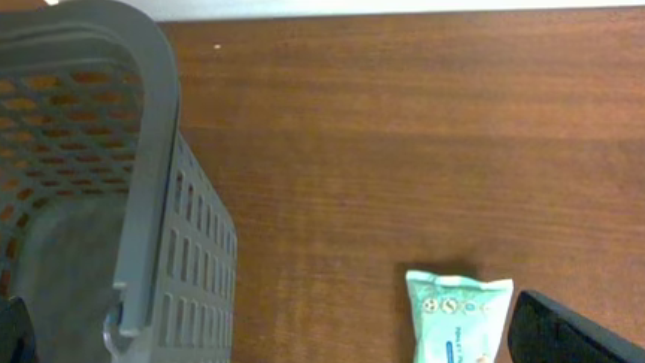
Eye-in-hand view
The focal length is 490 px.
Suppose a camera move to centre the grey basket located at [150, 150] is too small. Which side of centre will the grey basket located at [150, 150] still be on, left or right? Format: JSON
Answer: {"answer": "left"}
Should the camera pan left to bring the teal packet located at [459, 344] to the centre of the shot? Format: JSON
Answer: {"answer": "no"}
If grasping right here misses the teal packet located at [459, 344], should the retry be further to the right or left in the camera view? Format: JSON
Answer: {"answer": "right"}
